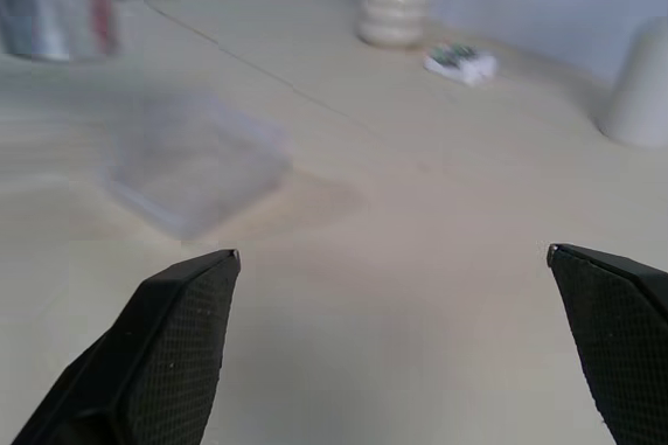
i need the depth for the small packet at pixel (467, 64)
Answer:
58.6 cm
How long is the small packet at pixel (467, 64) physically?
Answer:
9.3 cm
